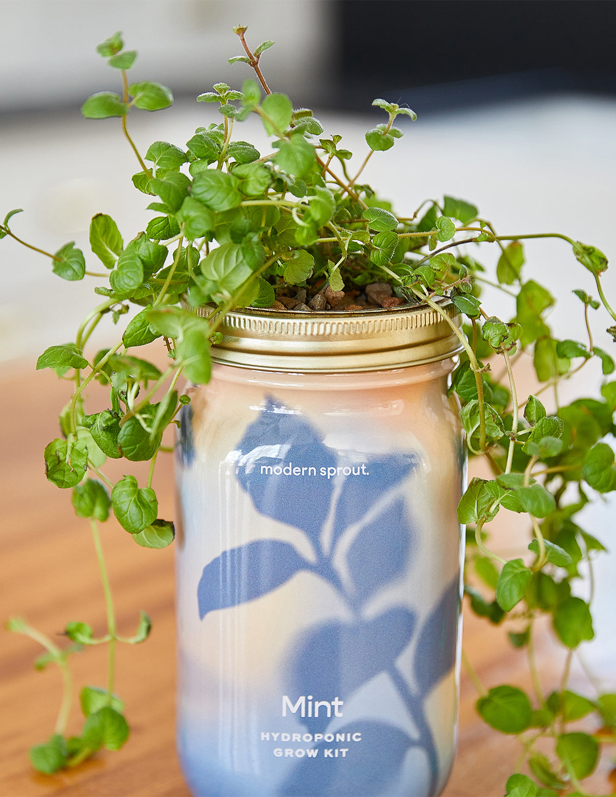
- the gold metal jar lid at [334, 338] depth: 17.8 inches
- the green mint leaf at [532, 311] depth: 21.5 inches
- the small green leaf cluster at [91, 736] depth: 21.5 inches
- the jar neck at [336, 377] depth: 18.2 inches
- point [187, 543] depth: 19.6 inches
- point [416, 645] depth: 19.2 inches
